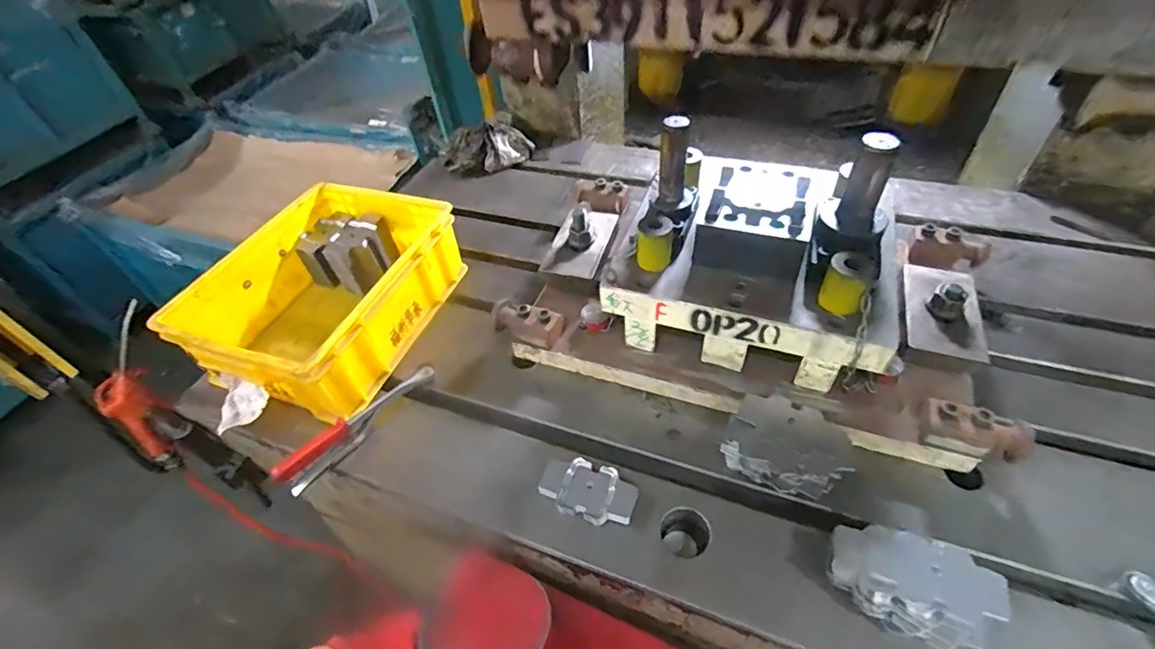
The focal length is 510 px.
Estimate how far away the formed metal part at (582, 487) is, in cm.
56.0
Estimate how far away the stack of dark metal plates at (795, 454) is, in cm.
54.5
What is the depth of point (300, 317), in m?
0.671
